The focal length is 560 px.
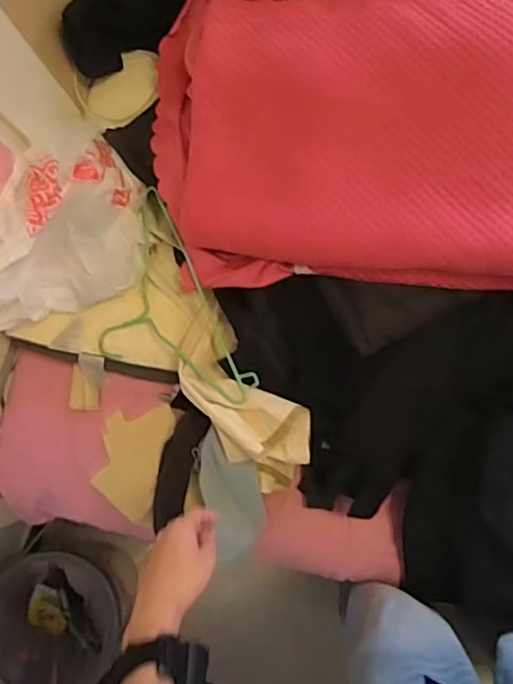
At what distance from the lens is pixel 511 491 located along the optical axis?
0.88 metres

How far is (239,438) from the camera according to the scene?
85.9 centimetres

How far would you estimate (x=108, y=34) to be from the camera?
3.165 ft

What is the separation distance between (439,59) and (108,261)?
0.60m

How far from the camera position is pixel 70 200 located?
875mm

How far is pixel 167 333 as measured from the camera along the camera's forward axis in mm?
955

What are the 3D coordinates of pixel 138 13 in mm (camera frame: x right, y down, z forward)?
(-220, -610, 999)

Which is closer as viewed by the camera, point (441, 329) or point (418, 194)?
point (418, 194)

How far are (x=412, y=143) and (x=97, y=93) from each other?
0.61 metres

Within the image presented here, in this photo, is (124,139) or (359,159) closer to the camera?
(359,159)

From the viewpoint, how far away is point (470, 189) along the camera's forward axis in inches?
28.77

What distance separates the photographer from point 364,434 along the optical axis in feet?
2.97

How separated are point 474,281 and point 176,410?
0.55 m

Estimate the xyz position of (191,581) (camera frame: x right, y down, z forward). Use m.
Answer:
(-0.061, 0.230, 0.590)

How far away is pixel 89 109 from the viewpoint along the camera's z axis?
1028mm

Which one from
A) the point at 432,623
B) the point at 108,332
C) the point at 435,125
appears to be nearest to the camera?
the point at 435,125

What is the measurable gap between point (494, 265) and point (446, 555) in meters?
0.46

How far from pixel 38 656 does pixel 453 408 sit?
0.97 m

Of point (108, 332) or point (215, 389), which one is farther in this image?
point (108, 332)

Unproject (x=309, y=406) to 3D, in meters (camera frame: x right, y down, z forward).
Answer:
(0.085, 0.098, 0.900)

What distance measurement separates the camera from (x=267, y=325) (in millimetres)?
878

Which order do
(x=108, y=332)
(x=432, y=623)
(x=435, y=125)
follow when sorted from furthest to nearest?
(x=108, y=332)
(x=432, y=623)
(x=435, y=125)

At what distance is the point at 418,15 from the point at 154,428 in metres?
0.78
